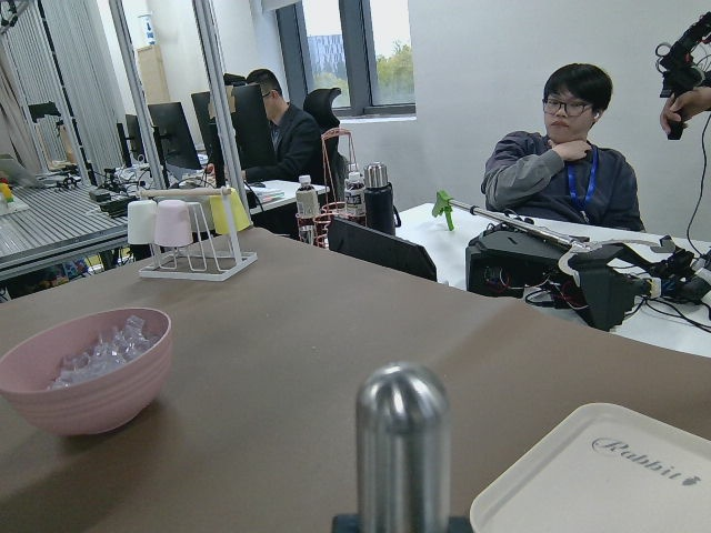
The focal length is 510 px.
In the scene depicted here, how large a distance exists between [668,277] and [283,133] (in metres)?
1.991

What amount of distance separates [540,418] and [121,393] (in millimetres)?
453

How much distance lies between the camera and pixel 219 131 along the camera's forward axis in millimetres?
1303

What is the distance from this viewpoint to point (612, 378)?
0.585 meters

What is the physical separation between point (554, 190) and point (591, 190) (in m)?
0.111

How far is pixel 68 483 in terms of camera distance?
21.02 inches

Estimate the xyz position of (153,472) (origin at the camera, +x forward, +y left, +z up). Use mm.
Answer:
(536, 212, -217)

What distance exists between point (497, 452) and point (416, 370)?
41.6 centimetres

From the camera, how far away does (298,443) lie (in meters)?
0.548

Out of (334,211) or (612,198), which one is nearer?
(334,211)

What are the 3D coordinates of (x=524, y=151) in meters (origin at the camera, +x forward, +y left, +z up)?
(1.759, -0.575, 0.388)

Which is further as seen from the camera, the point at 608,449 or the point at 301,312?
the point at 301,312

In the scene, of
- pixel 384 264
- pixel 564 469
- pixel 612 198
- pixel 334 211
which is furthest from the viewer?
pixel 612 198

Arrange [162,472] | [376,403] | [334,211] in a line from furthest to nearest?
[334,211] > [162,472] > [376,403]

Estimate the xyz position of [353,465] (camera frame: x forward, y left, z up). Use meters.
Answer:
(0.506, 0.003, -0.198)

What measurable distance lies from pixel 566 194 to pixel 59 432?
155.9 cm

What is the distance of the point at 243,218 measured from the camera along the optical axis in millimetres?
1111

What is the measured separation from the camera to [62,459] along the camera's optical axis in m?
0.574

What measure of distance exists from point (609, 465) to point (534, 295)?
22.60 inches

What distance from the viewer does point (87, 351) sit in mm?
688

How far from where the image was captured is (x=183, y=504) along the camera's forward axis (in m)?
0.487

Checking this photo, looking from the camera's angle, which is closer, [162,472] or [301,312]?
[162,472]

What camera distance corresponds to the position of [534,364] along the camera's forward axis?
0.628 m
